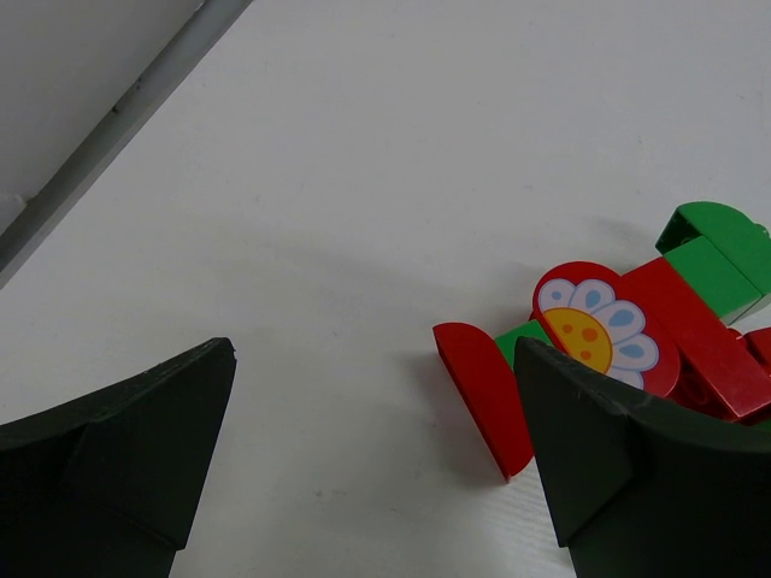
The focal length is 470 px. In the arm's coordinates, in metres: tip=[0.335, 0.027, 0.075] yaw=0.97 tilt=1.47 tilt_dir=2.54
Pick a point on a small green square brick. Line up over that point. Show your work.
Small green square brick: pixel (700, 264)
Where the gripper would land: (379, 416)
Offset right in the picture ≈ 0.127 m
Offset up in the picture ≈ 0.041 m
Picture right, in the arm's axes = (cos(yaw), sin(yaw)) = (cos(0.97), sin(0.97)) = (0.565, 0.825)
Picture up, in the arm's axes = (-sin(yaw), cos(yaw)) = (-0.825, 0.565)
Move = offset right × picture right + offset up × picture up = 0.127 × (0.565, 0.825) + 0.041 × (-0.825, 0.565) = (0.038, 0.128) m
Goal = tip + move = (0.335, 0.027) + (0.038, 0.128) = (0.373, 0.155) m
Length of the move = √(0.038² + 0.128²) = 0.134 m
Lined up to begin with (within 0.02 m)? 0.134 ≥ 0.02, so no
